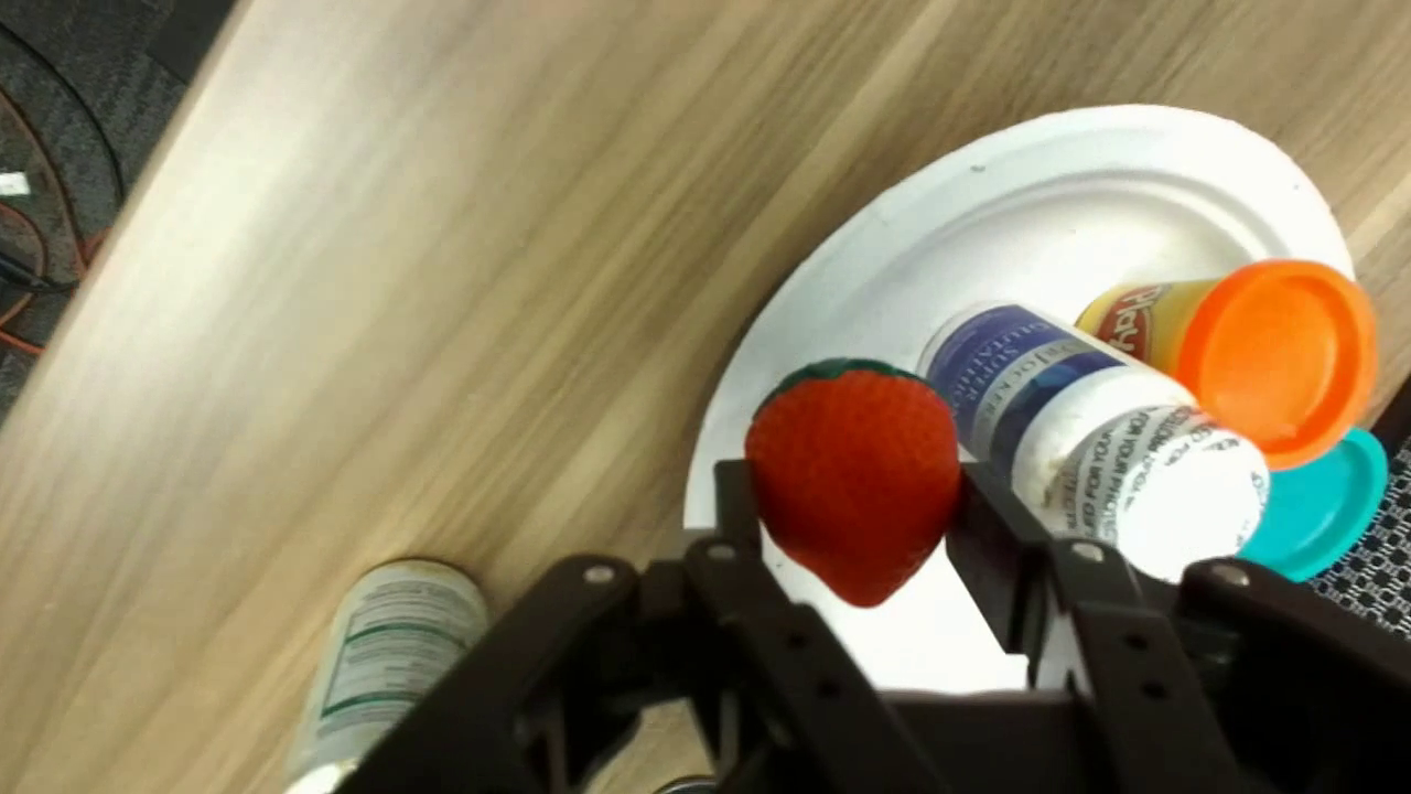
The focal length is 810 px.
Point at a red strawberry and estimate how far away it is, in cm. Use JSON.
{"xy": [854, 469], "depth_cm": 14.9}
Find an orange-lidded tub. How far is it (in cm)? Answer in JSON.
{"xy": [1279, 358], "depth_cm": 19.7}
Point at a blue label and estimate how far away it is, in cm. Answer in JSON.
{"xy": [1003, 371], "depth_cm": 20.1}
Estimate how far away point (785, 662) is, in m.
0.093
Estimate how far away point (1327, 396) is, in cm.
20.2
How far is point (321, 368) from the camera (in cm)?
20.4
